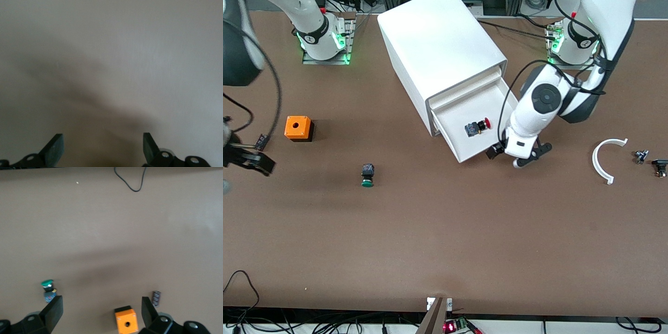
Tell me the along-axis distance from the gripper's tips to the green-capped button at pixel column 49, row 288. Report lengths in centimetres. Format: JSON Answer: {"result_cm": 31.5}
How far laterally do the gripper fingers have to travel to be aligned with the green-capped button at pixel column 49, row 288, in centimetres? Format: JSON Use signs: + is left. Answer: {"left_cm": 21.6}
